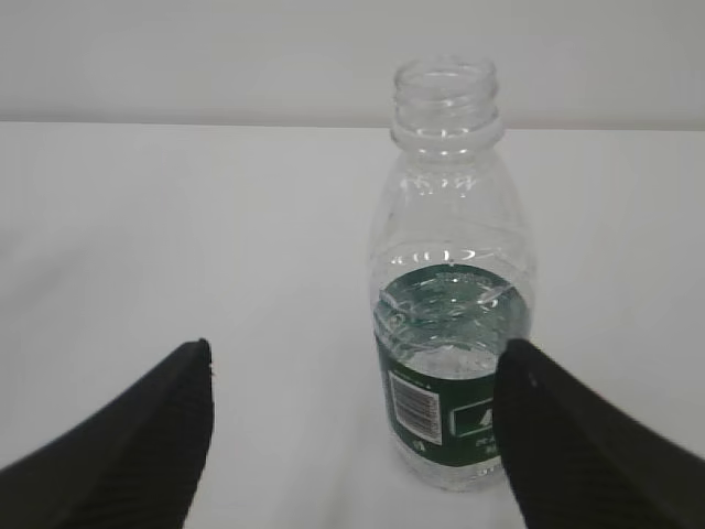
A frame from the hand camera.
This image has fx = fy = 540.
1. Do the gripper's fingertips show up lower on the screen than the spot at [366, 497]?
no
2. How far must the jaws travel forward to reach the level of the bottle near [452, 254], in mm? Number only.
58
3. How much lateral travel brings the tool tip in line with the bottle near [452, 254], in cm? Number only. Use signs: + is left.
-3
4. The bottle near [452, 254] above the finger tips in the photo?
yes
